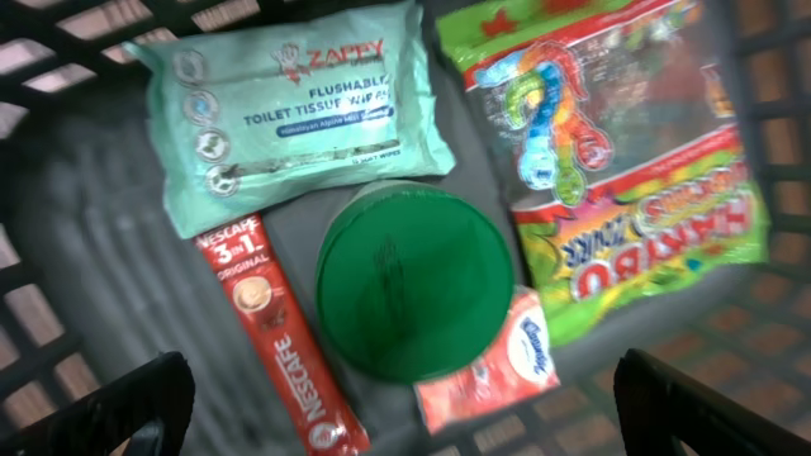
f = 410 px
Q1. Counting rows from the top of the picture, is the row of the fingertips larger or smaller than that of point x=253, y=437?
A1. The row number is smaller for the fingertips.

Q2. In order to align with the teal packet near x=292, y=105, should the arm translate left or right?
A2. Left, no doubt.

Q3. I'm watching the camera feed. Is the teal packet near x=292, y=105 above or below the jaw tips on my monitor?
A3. The teal packet near x=292, y=105 appears above the jaw tips in the picture.

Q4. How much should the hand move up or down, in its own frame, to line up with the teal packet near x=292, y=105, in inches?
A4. For the arm to point straight at the teal packet near x=292, y=105, its up/down shift in the gripper's own frame is 1.7 in up.

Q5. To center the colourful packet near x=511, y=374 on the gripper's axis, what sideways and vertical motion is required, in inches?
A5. Move 2.0 in to the right and 3.2 in down.

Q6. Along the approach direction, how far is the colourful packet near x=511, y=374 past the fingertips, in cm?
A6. Roughly 7.9 cm ahead of the tips.

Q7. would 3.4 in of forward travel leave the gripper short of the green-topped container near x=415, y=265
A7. Nope.

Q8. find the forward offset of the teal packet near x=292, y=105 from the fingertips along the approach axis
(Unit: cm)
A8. Close to 10.3 cm.

